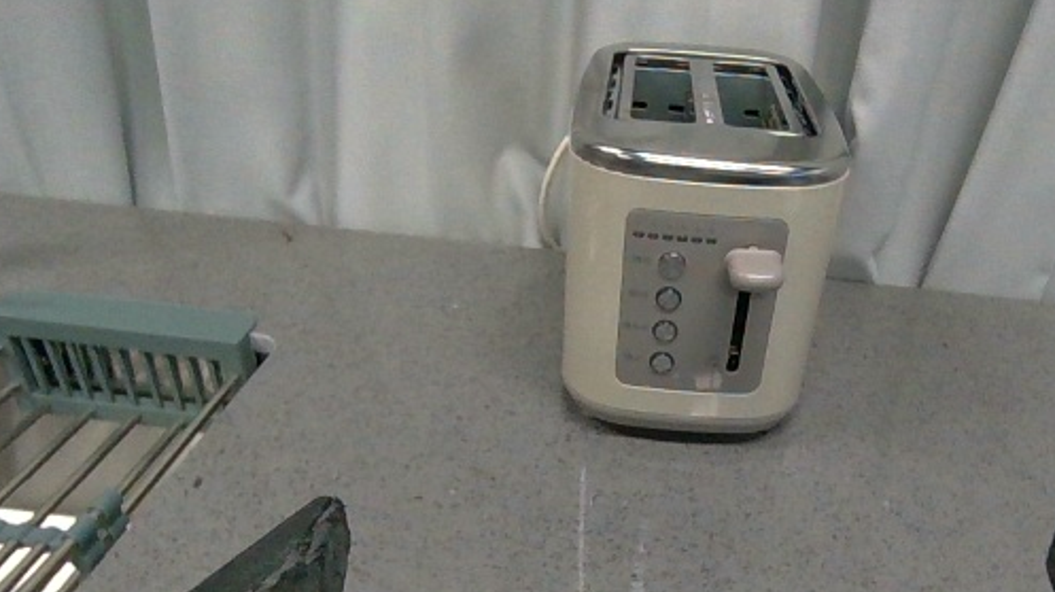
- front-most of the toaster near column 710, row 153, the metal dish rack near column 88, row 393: the toaster
